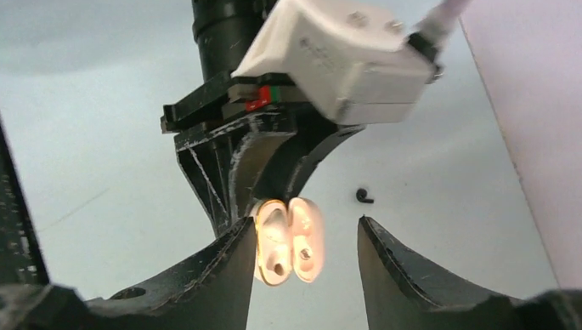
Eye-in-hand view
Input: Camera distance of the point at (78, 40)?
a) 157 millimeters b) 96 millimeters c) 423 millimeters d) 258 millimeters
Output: c
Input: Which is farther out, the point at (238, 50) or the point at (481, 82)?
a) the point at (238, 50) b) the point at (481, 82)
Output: b
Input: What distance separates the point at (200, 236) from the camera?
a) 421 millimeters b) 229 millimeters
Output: a
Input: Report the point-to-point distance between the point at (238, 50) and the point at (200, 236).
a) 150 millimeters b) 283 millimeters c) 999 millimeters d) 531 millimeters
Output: b
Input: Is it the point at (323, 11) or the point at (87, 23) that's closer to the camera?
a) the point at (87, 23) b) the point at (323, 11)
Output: b
